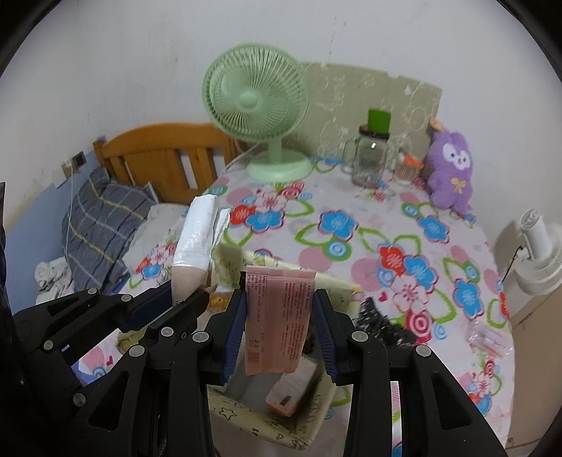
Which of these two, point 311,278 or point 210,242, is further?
point 210,242

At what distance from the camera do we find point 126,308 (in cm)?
10.1

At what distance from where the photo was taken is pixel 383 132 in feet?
1.25

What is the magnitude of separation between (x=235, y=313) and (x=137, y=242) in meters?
0.56

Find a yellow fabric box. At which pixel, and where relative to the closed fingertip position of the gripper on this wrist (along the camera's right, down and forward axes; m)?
[246, 418], offset (-0.025, 0.093, -0.012)

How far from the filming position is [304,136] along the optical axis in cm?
58.0

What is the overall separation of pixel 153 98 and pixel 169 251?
0.66 m

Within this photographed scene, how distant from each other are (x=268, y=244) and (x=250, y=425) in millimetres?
284

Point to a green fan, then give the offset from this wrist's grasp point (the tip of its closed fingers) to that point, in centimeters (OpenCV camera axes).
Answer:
[256, 102], offset (-4.2, -28.6, 20.4)

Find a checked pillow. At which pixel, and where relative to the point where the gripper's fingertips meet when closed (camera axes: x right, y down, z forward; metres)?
[102, 225], offset (-0.750, -0.101, 0.559)

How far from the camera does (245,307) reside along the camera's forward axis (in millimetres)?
119

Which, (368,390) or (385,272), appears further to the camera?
(385,272)

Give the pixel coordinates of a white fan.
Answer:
[537, 253]

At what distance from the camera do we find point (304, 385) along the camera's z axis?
0.14m

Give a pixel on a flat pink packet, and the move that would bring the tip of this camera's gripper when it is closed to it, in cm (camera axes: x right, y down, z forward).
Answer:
[278,323], offset (-0.2, 1.4, -0.4)

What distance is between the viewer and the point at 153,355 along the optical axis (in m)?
0.07

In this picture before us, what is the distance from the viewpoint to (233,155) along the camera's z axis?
0.65m

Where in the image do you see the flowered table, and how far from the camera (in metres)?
(351,225), 0.390 metres

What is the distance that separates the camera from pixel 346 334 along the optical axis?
0.260 feet

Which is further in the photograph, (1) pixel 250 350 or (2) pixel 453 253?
(2) pixel 453 253

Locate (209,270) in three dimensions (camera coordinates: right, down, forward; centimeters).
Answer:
(-4.9, 2.1, 14.5)

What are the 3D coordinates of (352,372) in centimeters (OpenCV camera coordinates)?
(2.6, 4.7, 6.4)

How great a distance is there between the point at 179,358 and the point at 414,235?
1.402 feet
